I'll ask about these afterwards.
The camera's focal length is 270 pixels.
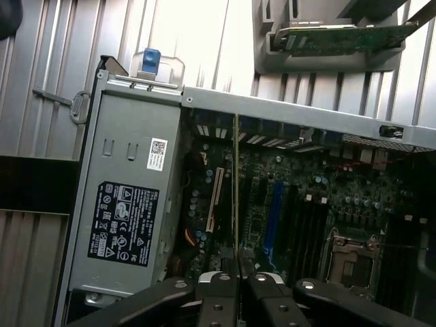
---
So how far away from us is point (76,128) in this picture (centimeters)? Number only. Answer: 37.9
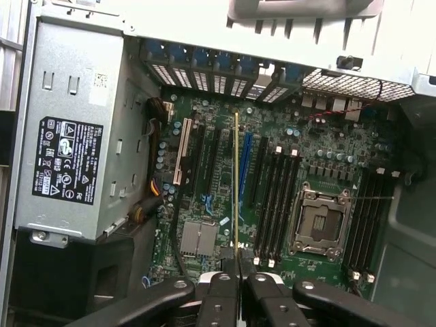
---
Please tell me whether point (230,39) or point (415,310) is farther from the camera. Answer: point (415,310)
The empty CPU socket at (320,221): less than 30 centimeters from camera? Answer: No
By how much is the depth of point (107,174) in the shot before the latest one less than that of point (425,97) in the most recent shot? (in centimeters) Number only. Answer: 4.8
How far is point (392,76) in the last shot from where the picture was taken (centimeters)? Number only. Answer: 20.6
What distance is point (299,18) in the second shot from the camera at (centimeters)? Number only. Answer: 36.5
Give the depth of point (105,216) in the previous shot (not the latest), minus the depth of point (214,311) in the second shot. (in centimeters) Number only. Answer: 13.7
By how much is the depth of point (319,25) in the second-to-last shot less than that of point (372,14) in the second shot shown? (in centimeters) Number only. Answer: 5.2
